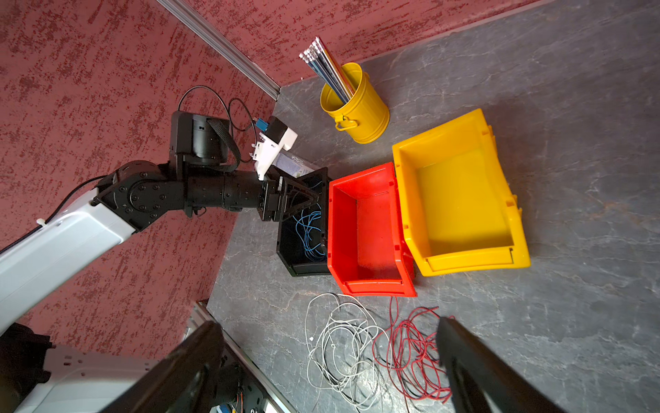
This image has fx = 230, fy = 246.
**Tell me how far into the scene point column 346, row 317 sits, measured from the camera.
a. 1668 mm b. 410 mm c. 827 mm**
b.

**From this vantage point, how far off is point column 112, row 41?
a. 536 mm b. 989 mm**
a.

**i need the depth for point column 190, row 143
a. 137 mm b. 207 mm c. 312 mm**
c.

